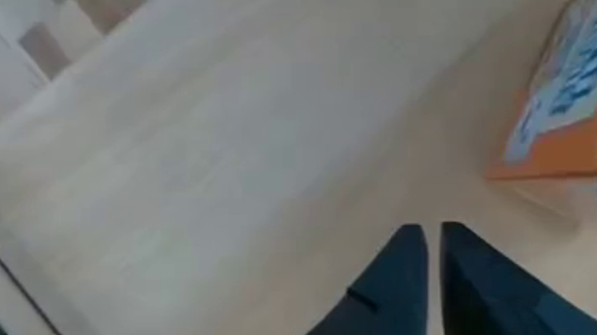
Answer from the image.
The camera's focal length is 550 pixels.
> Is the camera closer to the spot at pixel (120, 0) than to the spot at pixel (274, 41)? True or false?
false
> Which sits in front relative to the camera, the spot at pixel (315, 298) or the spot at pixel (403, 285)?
spot at pixel (403, 285)
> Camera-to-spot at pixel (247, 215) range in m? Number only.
0.202
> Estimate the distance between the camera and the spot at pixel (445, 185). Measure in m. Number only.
0.191
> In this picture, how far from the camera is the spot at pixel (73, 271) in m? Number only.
0.211
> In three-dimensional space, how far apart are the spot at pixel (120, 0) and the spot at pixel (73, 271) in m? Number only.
0.218
